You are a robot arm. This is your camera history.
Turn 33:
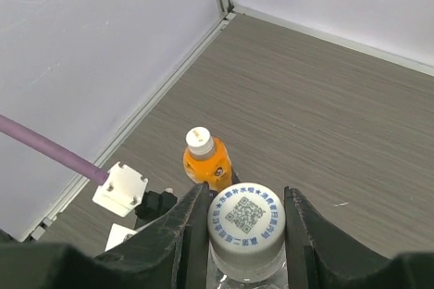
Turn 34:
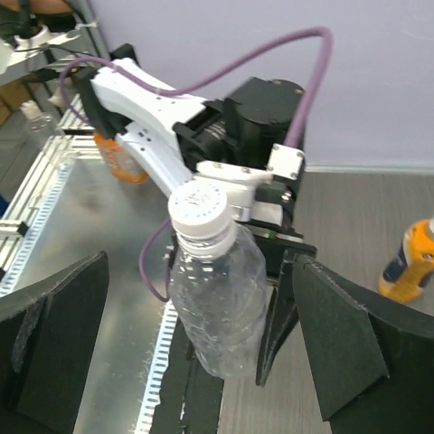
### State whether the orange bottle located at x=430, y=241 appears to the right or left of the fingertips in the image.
right

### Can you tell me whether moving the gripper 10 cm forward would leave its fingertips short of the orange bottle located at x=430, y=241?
yes

